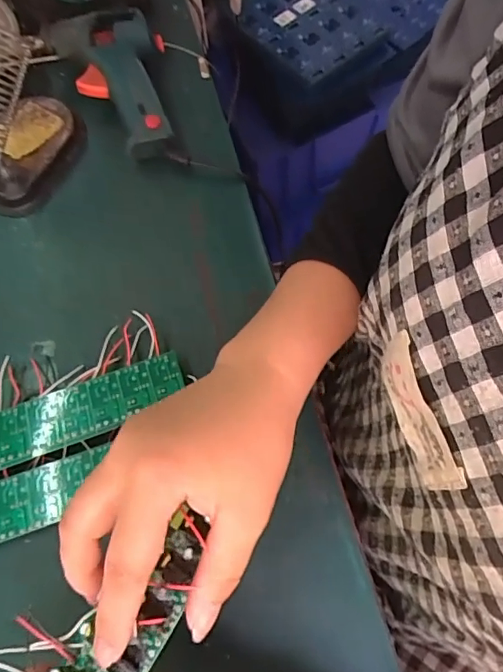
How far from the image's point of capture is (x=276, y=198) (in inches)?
34.39

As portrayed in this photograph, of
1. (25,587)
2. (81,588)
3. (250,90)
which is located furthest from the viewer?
(250,90)

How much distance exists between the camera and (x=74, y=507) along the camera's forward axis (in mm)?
234

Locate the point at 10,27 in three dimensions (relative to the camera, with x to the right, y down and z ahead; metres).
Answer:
(-0.222, -0.283, 0.455)

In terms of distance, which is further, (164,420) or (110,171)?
(110,171)

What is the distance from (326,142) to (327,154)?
28 millimetres

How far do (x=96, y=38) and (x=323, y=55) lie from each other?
1.271 ft

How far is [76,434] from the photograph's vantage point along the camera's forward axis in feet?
1.070

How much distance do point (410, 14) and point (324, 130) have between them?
0.766 ft

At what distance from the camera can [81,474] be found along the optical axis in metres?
0.320

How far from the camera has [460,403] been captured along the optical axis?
0.564ft

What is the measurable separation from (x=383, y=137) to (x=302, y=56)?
43.1 centimetres

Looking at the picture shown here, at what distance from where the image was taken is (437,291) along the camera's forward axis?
0.583ft

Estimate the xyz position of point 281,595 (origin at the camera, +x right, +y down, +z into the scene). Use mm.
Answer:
(18, 154, 309)

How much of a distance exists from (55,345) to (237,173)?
0.197 meters

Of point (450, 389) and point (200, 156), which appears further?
point (200, 156)

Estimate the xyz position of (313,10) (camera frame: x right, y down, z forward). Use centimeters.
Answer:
(9.4, -49.3, 73.6)

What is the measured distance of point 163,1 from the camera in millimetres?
488

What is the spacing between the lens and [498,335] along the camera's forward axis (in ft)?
0.529

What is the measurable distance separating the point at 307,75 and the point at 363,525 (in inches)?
23.81

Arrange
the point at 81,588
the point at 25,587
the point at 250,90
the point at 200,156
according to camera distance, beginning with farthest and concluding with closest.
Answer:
1. the point at 250,90
2. the point at 200,156
3. the point at 25,587
4. the point at 81,588

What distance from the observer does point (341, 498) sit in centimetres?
32.2

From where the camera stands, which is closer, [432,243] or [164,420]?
[432,243]
